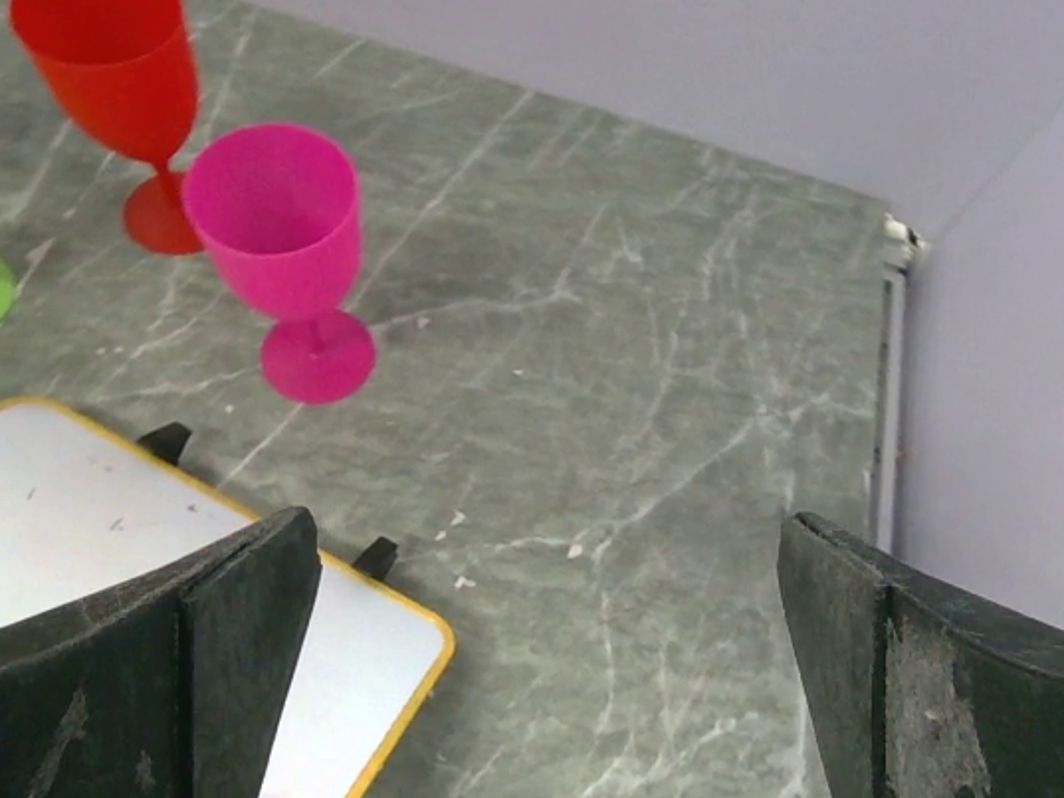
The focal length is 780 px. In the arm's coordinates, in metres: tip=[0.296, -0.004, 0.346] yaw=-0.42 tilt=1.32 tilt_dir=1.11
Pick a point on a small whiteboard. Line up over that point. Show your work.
Small whiteboard: pixel (54, 509)
Going straight down, the gripper lands at: (478, 703)
Error right in the picture ≈ -0.227 m
Error up in the picture ≈ 0.084 m
Picture right, in the arm's axes = (cos(yaw), sin(yaw)) = (cos(-0.42), sin(-0.42)) = (0.913, -0.408)
Picture up, in the arm's axes = (-sin(yaw), cos(yaw)) = (0.408, 0.913)
Move = error right * picture right + error up * picture up = -0.227 * (0.913, -0.408) + 0.084 * (0.408, 0.913) = (-0.173, 0.169) m
Goal = tip + move = (0.296, -0.004) + (-0.173, 0.169) = (0.123, 0.165) m
Distance to move = sqrt((-0.173)^2 + 0.169^2) = 0.242 m
Already lined up (within 0.02 m)? 0.242 >= 0.02, so no
